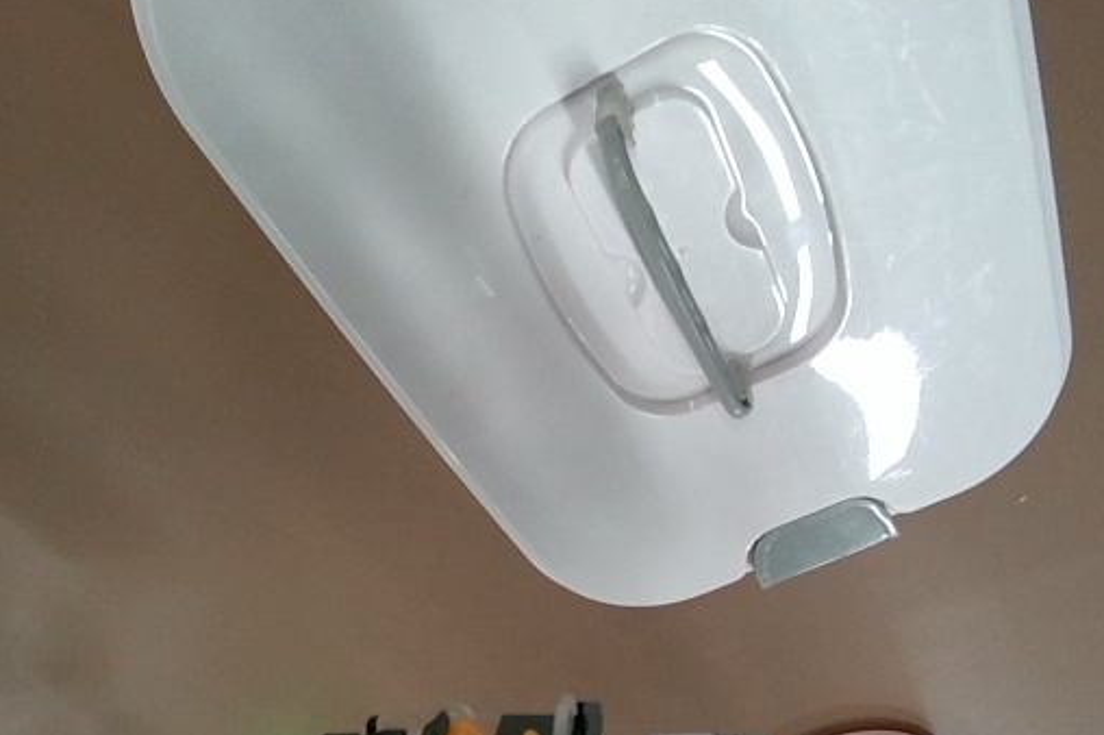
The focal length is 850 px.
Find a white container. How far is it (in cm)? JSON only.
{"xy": [833, 114], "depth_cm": 25.9}
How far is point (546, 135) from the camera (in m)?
0.258
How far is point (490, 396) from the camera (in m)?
0.318
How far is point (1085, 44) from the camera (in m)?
0.396
